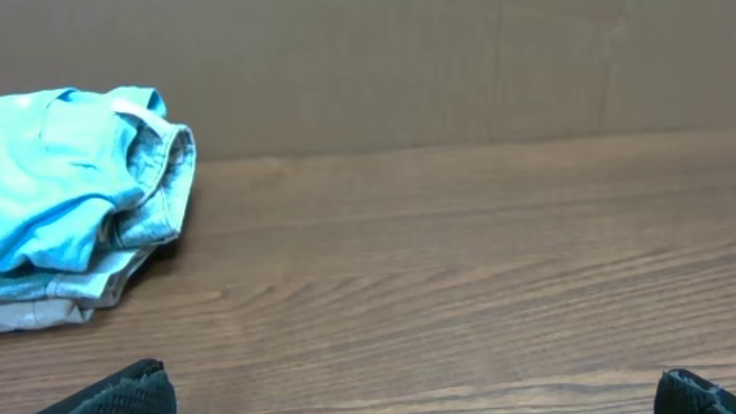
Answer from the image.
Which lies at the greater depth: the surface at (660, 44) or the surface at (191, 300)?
The surface at (660, 44).
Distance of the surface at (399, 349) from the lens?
33.5 cm.
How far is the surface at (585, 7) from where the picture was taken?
56.0 cm.
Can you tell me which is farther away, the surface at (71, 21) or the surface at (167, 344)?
The surface at (71, 21).
